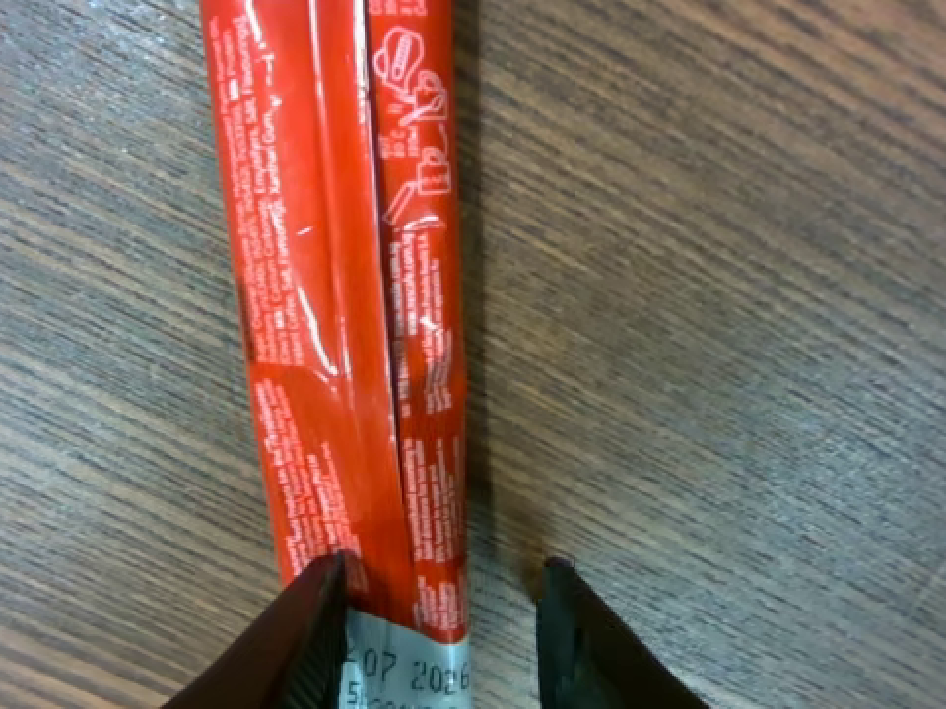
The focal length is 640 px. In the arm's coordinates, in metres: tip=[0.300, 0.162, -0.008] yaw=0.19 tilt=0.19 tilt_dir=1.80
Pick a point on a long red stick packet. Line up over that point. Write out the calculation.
Long red stick packet: pixel (332, 67)
Going straight down, the gripper lands at: (440, 587)
Offset right in the picture ≈ -0.013 m
Offset up in the picture ≈ 0.071 m
Picture right, in the arm's axes = (cos(yaw), sin(yaw)) = (cos(0.19), sin(0.19)) = (0.982, 0.189)
Picture up, in the arm's axes = (-sin(yaw), cos(yaw)) = (-0.189, 0.982)
Move = offset right × picture right + offset up × picture up = -0.013 × (0.982, 0.189) + 0.071 × (-0.189, 0.982) = (-0.026, 0.067) m
Goal = tip + move = (0.300, 0.162) + (-0.026, 0.067) = (0.274, 0.229) m
Length of the move = √((-0.026)² + 0.067²) = 0.072 m
Lined up before moving (within 0.02 m)? 0.072 ≥ 0.02, so no
